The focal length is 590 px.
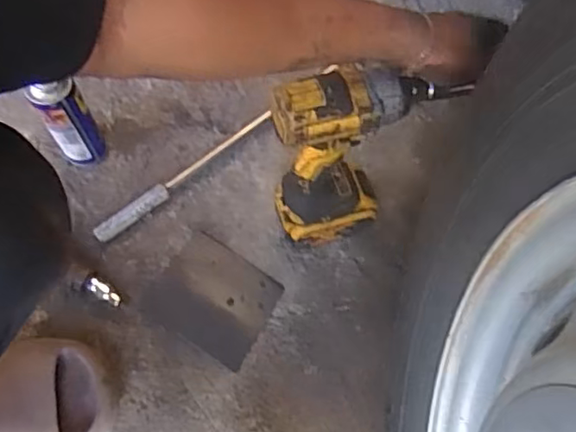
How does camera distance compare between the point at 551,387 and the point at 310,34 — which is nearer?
the point at 551,387

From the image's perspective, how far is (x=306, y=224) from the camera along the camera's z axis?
67.1cm

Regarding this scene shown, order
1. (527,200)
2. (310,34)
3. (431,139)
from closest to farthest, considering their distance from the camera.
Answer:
(527,200) → (310,34) → (431,139)

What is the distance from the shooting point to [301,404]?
0.652 m

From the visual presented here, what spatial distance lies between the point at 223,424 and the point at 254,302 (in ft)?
0.447

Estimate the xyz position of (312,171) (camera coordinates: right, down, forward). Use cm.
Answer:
(2.5, -4.6, 61.1)

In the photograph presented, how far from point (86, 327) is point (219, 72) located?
1.256 ft

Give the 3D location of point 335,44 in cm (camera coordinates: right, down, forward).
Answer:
(3.6, -12.8, 44.5)

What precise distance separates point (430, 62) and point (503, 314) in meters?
0.226

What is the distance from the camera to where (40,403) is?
1.933ft

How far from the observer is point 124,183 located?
755mm

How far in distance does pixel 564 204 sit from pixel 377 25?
0.223m

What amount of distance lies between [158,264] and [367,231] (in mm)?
256

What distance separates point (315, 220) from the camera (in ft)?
2.197

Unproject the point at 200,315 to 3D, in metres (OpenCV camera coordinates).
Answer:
(-0.100, 0.114, 0.684)

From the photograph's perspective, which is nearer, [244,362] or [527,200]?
[527,200]

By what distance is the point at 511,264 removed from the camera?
13.32 inches

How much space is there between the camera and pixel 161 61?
0.387m

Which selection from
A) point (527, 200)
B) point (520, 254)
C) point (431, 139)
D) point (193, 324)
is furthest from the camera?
point (431, 139)

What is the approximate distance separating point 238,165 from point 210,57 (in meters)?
0.367

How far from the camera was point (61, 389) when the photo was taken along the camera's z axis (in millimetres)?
599

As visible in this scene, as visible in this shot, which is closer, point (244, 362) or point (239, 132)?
point (244, 362)

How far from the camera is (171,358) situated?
2.180 ft
